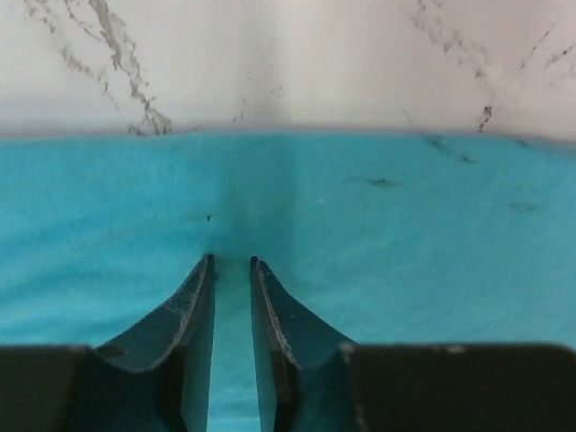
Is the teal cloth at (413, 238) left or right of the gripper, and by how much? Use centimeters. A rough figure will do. right by 6
